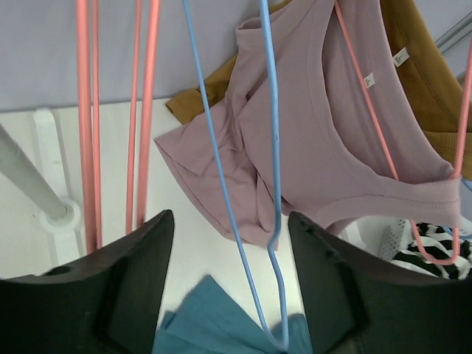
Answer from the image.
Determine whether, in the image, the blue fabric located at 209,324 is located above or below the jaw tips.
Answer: below
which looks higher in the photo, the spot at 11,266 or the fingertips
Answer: the fingertips
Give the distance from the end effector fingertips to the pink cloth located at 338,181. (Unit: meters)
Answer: 0.230 meters
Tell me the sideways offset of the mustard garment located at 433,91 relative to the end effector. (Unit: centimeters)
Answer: 18.5 centimeters to the right
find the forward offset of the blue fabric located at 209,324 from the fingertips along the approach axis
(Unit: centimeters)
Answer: 3.7 centimeters
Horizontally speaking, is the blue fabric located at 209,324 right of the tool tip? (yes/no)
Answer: no
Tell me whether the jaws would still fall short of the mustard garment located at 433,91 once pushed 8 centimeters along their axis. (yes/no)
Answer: yes
